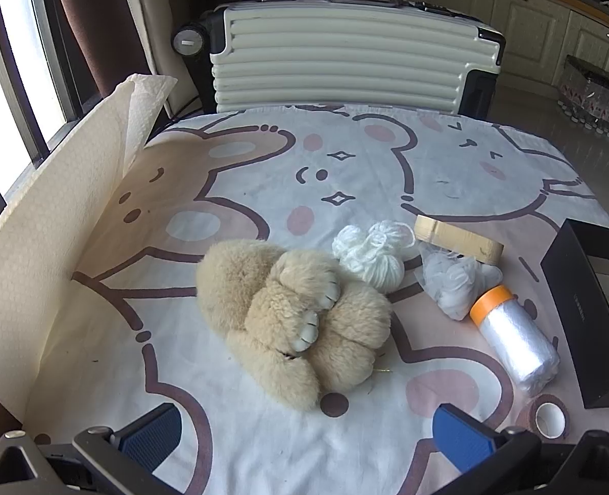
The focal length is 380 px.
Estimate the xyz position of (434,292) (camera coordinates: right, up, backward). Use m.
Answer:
(0.110, -0.036, -0.309)

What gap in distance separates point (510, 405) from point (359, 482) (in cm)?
14.0

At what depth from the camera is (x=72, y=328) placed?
1.067ft

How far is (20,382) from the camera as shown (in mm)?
258

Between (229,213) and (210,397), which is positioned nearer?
(210,397)

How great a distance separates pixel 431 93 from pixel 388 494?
1.979 feet

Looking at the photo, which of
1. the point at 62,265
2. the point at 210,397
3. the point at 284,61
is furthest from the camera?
the point at 284,61

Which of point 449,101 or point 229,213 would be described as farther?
point 449,101

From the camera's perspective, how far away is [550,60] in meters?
1.22

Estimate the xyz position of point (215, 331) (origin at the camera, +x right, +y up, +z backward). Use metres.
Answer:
(-0.070, -0.065, -0.287)

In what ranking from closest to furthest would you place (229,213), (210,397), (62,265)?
(210,397) < (62,265) < (229,213)

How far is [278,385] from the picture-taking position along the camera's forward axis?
0.784 ft

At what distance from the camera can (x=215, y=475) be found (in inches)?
8.87

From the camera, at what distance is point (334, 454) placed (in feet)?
0.78

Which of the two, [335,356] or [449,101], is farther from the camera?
[449,101]

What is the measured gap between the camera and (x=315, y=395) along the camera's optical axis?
0.24 m

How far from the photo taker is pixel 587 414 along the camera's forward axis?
24.3cm

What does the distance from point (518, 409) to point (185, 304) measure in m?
0.31

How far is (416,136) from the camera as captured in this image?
1.824ft

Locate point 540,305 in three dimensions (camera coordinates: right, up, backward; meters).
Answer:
(0.237, -0.048, -0.328)

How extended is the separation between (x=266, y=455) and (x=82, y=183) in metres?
0.32

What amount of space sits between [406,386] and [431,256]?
0.372 feet

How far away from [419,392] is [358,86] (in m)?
0.50
